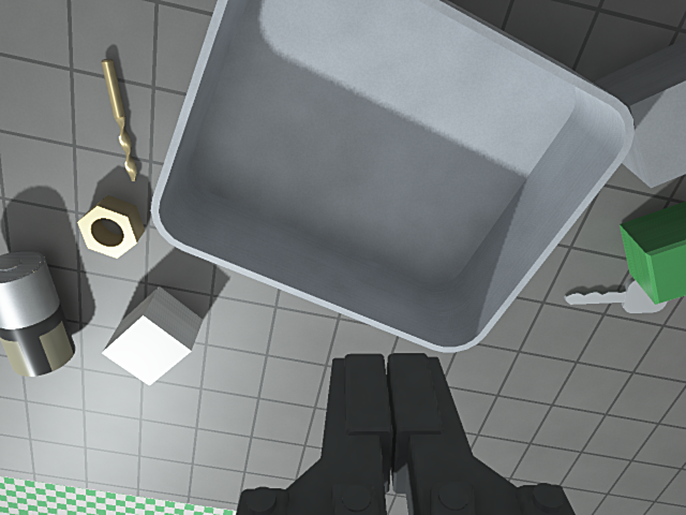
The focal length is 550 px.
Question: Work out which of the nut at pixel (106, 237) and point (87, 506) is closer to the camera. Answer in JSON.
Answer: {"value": "nut at pixel (106, 237)"}

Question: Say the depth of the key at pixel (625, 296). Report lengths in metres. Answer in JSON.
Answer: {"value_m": 0.303}

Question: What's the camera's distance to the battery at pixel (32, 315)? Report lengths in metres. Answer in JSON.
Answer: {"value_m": 0.284}

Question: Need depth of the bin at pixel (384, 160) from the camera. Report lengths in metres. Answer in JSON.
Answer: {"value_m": 0.265}

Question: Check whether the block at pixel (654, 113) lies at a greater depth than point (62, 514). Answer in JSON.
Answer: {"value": false}

